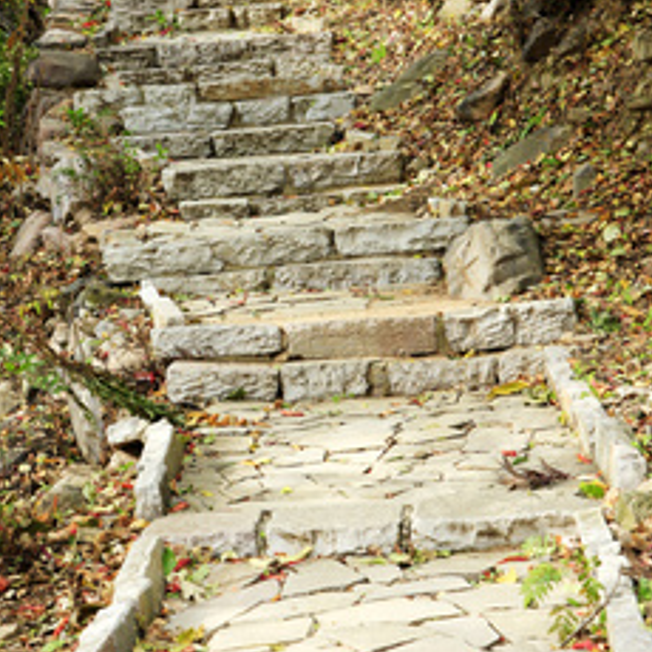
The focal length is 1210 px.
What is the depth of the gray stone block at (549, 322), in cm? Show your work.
Endpoints: (515, 320), (575, 320)
True span ≈ 35.2 cm
Span in the image = 575 − 515 = 60 px
Distance = focal length × true span ÷ span in the image = 1210 × 35.2 ÷ 60 = 709.9 cm
